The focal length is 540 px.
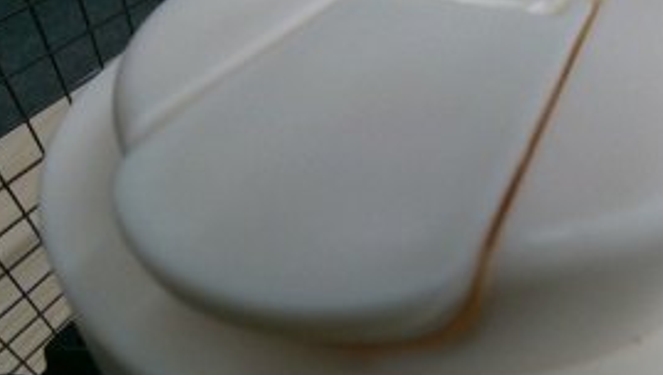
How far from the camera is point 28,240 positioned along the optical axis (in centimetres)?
26.2

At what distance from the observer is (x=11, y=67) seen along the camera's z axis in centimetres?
130.2

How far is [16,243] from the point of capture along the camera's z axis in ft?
0.85

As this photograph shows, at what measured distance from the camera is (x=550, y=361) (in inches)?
2.19

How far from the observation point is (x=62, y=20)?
1.41 m

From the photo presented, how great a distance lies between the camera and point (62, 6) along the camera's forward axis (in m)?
1.45

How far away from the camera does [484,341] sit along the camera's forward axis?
0.06 metres

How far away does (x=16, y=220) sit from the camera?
0.25 m
